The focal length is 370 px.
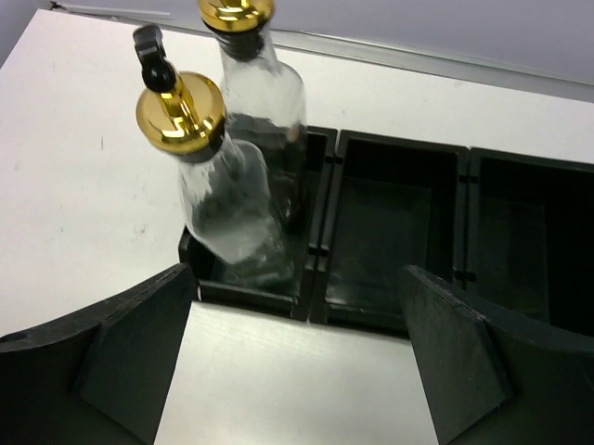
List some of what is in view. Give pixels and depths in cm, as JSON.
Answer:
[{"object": "black tray", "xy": [367, 315], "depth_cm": 32.6}]

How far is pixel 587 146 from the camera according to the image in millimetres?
418

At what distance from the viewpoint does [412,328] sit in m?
0.13

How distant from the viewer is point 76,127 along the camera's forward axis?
0.46 metres

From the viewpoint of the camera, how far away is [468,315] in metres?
0.09

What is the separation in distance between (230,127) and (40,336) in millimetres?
171

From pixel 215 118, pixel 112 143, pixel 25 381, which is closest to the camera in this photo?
pixel 25 381

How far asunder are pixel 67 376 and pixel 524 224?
16.90 inches

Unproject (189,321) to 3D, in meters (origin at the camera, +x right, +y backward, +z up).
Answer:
(-0.106, -0.372, -0.102)

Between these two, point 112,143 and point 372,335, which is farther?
point 112,143

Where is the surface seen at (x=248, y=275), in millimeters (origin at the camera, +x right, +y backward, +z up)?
(-43, -344, -52)

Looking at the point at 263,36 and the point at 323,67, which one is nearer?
the point at 263,36

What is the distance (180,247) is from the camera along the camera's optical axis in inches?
12.59

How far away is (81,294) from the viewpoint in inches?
15.26

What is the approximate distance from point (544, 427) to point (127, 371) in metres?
0.09

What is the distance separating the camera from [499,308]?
0.309ft

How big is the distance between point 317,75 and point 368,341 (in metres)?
0.33

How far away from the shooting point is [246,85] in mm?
203
